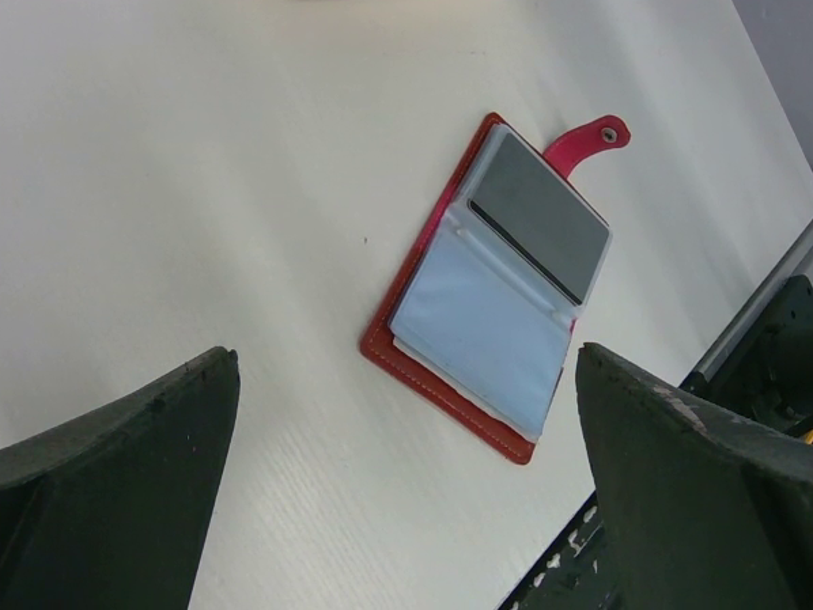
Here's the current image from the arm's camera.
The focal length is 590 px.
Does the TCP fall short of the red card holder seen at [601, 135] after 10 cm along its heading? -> Yes
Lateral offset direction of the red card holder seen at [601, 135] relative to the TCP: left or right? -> Right
